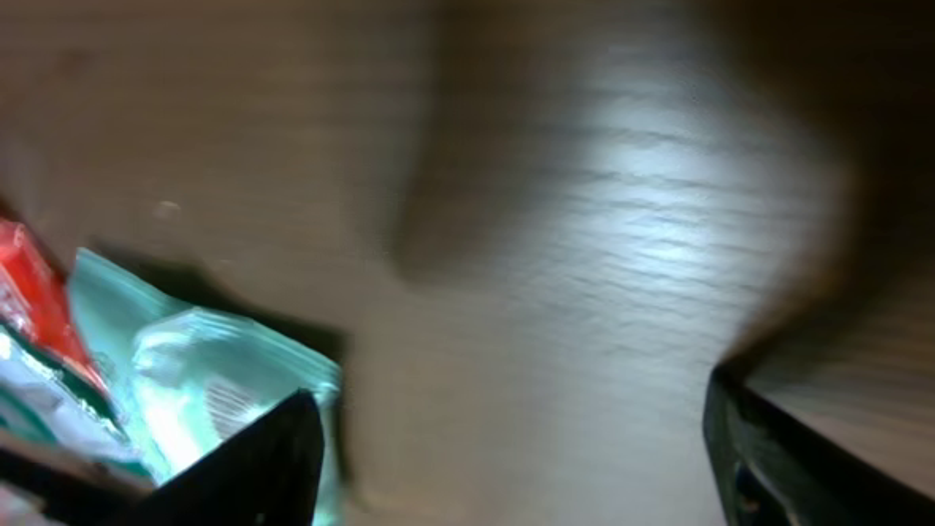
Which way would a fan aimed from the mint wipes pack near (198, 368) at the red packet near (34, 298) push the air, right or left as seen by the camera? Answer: Left.
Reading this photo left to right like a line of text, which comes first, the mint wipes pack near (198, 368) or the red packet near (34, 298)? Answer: The red packet.
